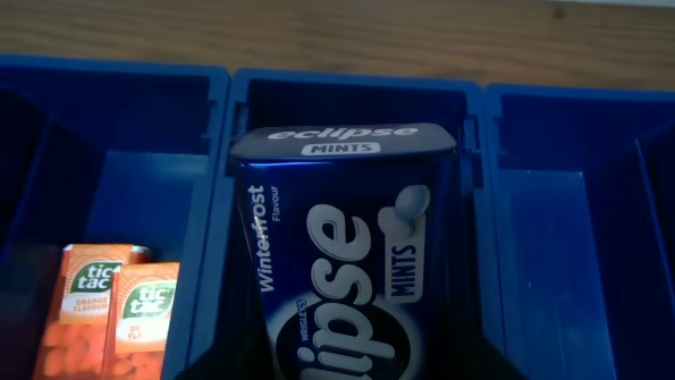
Q1. If a spotlight crossed the photo starting at the left edge, would it light the orange pack located at (69, 361) before or after lighting the centre?
[a] after
[b] before
A1. b

Q2. From the camera's view, which way would the orange pack located at (69, 361) have to be slid to move it away from the gripper, right or left?
[a] left
[b] right
A2. a

